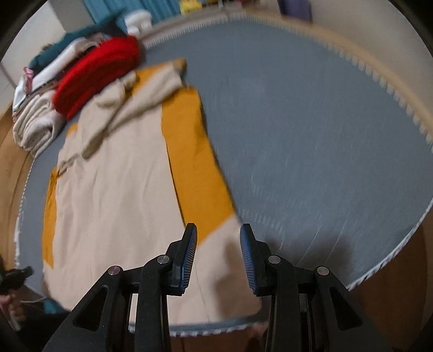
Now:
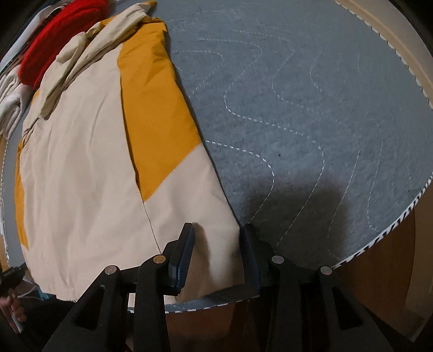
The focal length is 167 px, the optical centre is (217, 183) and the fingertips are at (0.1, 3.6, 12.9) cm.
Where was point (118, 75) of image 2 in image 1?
[163, 142]
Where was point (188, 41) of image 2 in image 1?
[221, 122]
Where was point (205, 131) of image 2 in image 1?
[237, 205]
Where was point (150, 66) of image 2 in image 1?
[193, 143]
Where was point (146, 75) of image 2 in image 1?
[190, 151]
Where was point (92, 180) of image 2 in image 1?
[146, 234]
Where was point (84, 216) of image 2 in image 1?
[137, 260]
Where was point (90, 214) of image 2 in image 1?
[143, 259]
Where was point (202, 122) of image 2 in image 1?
[235, 197]
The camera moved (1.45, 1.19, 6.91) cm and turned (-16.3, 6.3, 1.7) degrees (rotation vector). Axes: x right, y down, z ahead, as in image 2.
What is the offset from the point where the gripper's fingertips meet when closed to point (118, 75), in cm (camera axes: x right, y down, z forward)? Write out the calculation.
Same point in image 1: (163, 142)
Lens distortion: too large to triangulate
Depth ≈ 16.7 cm
Right of the camera ≈ -14.0 cm
Down from the camera ≈ -15.2 cm
Offset = (right, down, depth) − fingertips = (-14.0, -15.2, 16.7) − (0.1, 3.6, 12.9) = (-14.1, -18.8, 3.8) cm
Would the fingertips close on that exact spot? no
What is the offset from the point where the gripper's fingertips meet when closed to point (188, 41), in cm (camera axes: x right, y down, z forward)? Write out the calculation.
Same point in image 1: (221, 122)
Lens distortion: too large to triangulate
Depth ≈ 15.9 cm
Right of the camera ≈ -3.8 cm
Down from the camera ≈ -18.7 cm
Offset = (right, down, depth) − fingertips = (-3.8, -18.7, 15.9) − (0.1, 3.6, 12.9) = (-3.9, -22.3, 3.0) cm
Would the fingertips close on that exact spot? no
